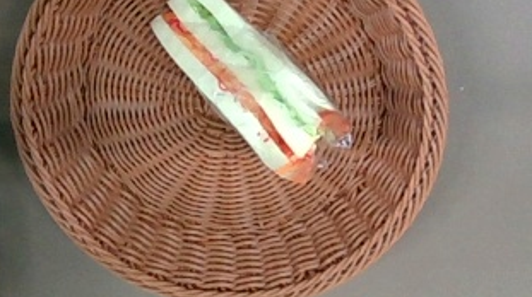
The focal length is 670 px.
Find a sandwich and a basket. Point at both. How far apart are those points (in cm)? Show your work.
Sandwich: at (250, 81), depth ~ 38.3 cm
Basket: at (79, 183), depth ~ 48.3 cm
Offset in the image plane ~ 14.6 cm
Depth offset = 48.3 - 38.3 = 10.0 cm
Distance = sqrt(offset in the image plane**2 + depth offset**2) = sqrt(14.6**2 + 10.0**2) = 17.7 cm
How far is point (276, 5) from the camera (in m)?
0.456
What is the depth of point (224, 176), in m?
0.498
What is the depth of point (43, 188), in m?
0.466
